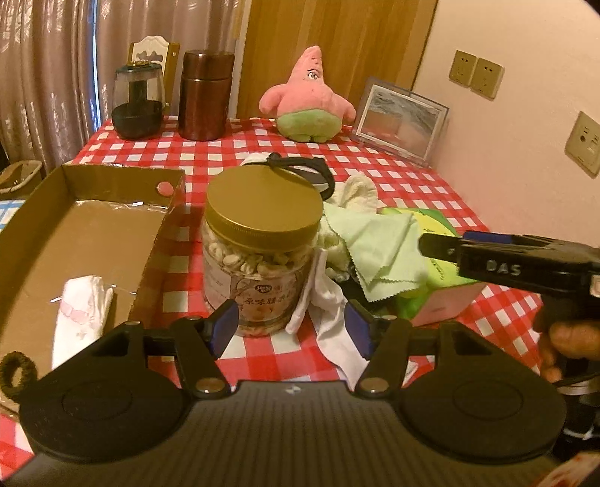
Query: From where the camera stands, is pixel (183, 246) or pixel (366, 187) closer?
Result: pixel (183, 246)
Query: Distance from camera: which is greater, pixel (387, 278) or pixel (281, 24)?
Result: pixel (281, 24)
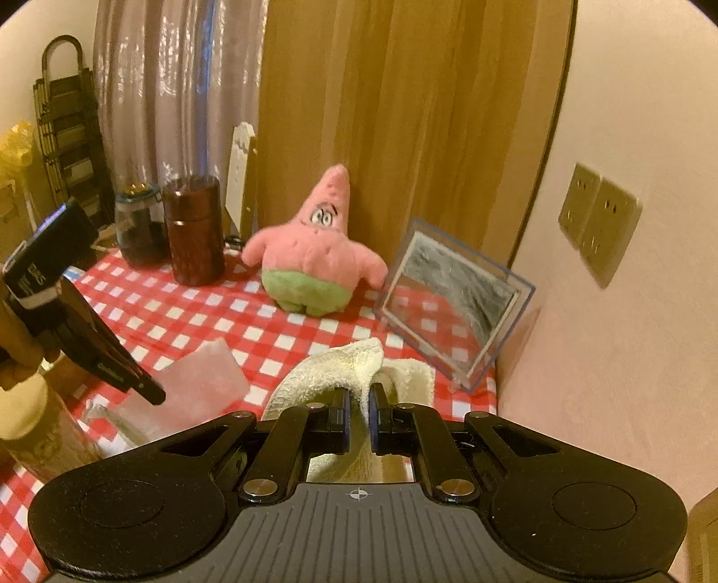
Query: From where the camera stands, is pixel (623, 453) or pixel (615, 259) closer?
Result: pixel (623, 453)
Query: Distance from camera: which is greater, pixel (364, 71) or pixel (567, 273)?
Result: pixel (364, 71)
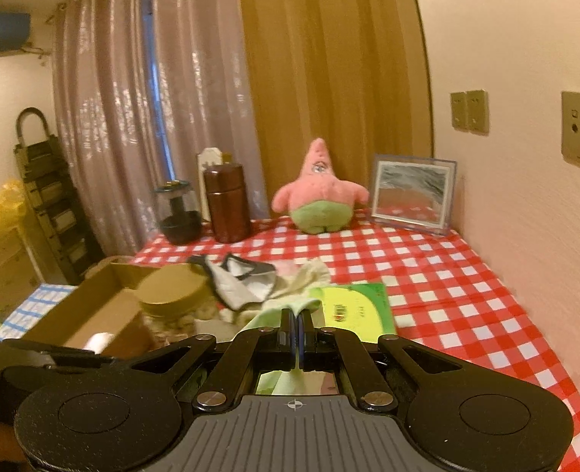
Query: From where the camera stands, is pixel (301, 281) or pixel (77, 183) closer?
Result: pixel (301, 281)
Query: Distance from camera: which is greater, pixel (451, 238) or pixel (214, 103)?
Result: pixel (214, 103)
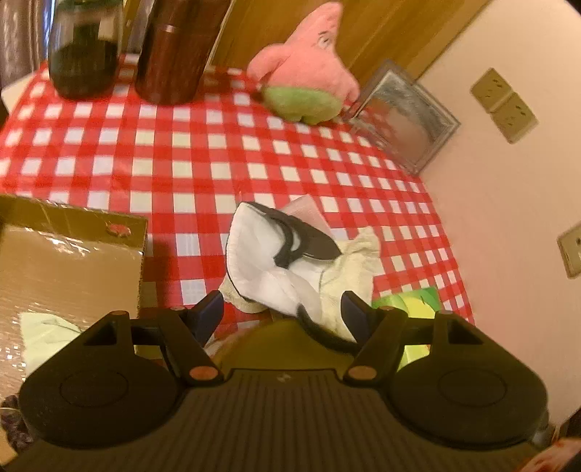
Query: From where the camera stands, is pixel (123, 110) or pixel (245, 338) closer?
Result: pixel (245, 338)
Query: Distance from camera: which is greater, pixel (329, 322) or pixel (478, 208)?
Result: pixel (478, 208)
